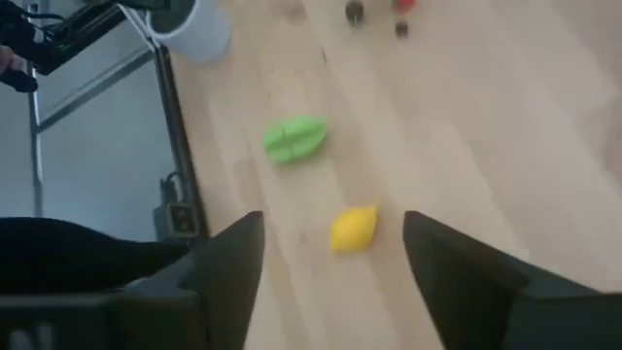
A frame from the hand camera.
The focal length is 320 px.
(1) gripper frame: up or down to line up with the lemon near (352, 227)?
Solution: down
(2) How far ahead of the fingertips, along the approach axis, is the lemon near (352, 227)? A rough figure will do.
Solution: 18 centimetres
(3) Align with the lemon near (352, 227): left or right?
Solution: right
